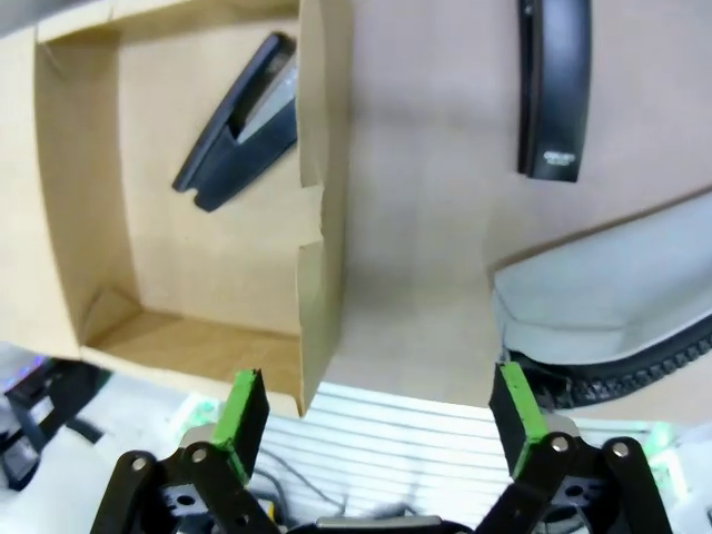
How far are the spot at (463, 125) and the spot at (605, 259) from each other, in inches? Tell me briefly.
roughly 4.5 inches
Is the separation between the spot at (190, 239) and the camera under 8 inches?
No.
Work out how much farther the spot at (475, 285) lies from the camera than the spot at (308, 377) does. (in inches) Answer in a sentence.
I'd say 1.6 inches.
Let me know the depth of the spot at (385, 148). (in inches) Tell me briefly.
Close to 9.4 inches.
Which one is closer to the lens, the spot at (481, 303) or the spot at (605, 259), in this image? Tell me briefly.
Going with the spot at (605, 259).
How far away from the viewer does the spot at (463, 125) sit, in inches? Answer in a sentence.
The spot at (463, 125) sits about 8.8 inches away.
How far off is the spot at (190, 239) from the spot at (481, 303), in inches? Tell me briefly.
Straight line: 8.5 inches.
